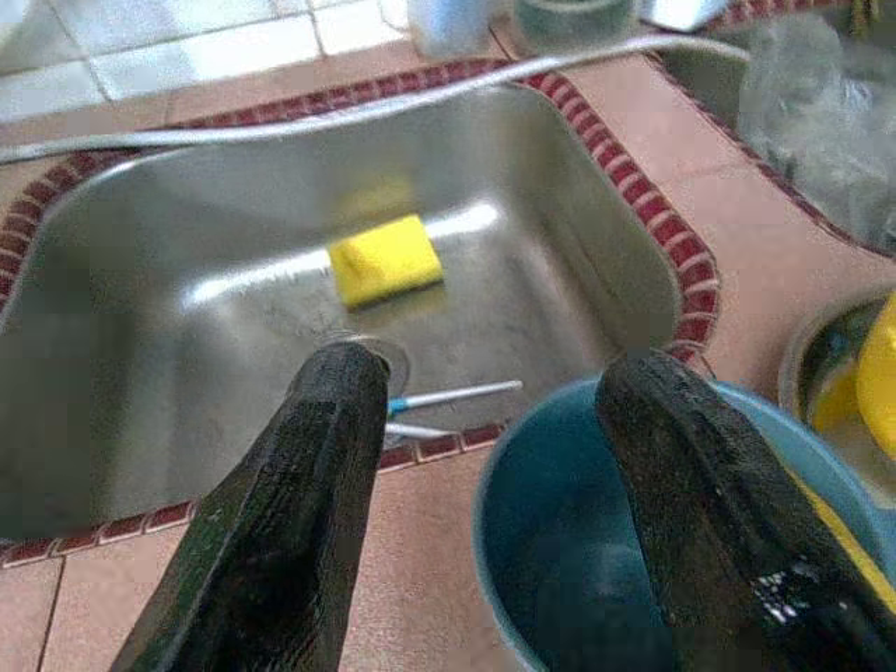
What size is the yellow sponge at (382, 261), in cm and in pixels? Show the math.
Real size ≈ 9.3 cm
Opposite edges: (335, 277), (432, 245)
Size in pixels = √((432 − 335)² + (277 − 245)²) = 102 px
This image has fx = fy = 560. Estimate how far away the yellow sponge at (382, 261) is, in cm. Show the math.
Depth = focal length × real size / size in pixels = 560 × 9.3 / 102 = 51.1 cm
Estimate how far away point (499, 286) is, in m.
0.510
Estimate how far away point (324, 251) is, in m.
0.535
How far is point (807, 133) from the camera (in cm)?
48.3
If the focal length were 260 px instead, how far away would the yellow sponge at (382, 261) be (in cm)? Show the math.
Depth = focal length × real size / size in pixels = 260 × 9.3 / 102 = 23.7 cm
